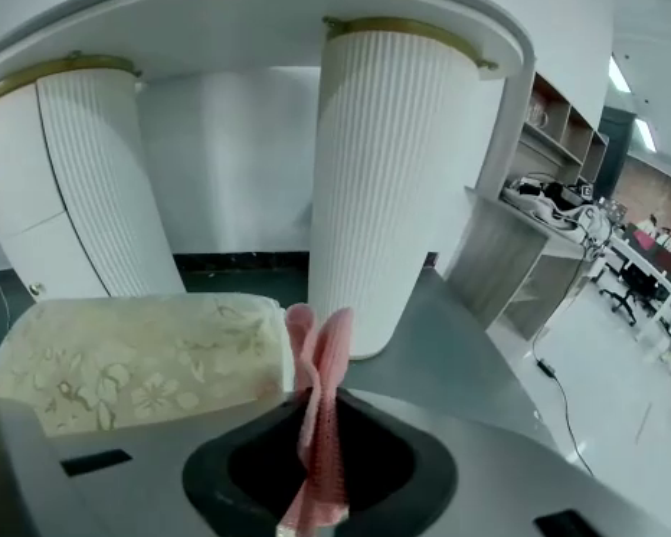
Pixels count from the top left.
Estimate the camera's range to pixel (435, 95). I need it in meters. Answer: approx. 0.247 m
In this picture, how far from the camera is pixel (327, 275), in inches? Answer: approx. 18.8 in
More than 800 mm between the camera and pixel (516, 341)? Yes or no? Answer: yes
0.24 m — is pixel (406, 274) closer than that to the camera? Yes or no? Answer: no
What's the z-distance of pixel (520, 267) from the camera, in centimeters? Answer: approx. 66.7 cm
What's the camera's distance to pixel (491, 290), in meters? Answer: approx. 0.796 m
